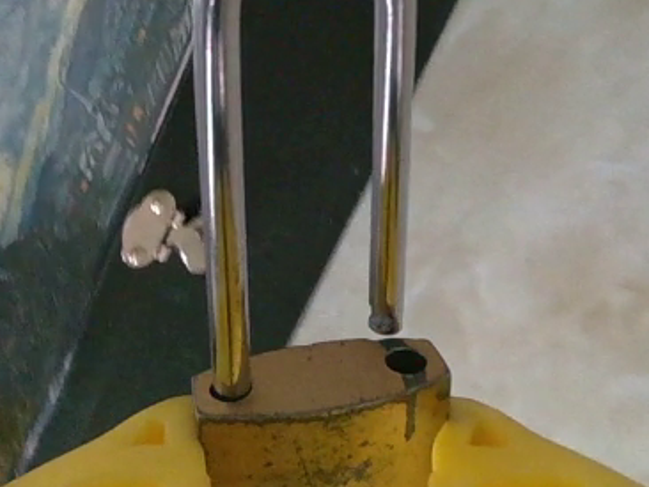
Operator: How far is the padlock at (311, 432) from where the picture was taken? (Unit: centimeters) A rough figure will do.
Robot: Roughly 8cm.
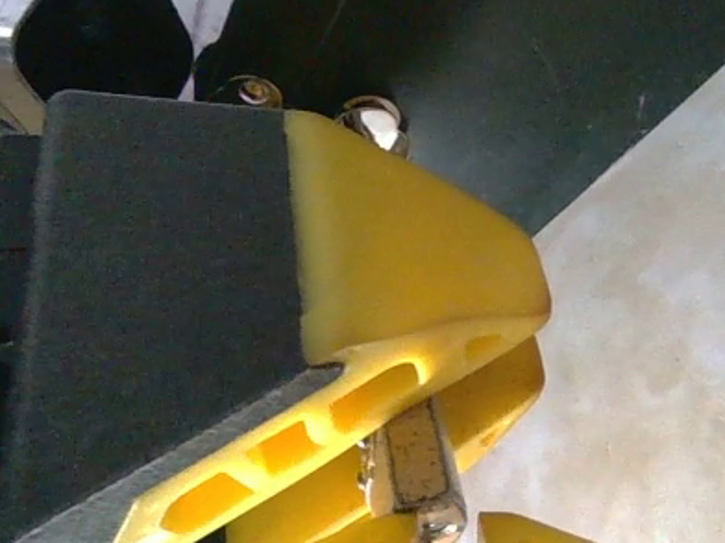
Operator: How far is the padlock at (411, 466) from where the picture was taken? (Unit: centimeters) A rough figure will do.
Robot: Roughly 9cm.
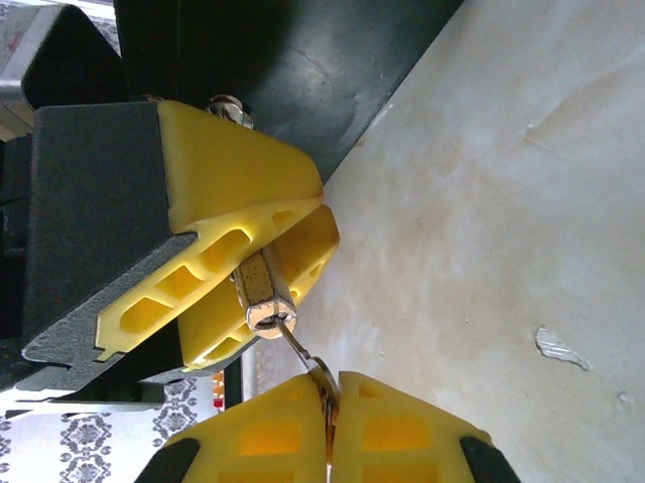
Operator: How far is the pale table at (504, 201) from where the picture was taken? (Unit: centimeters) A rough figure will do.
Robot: Roughly 9cm.
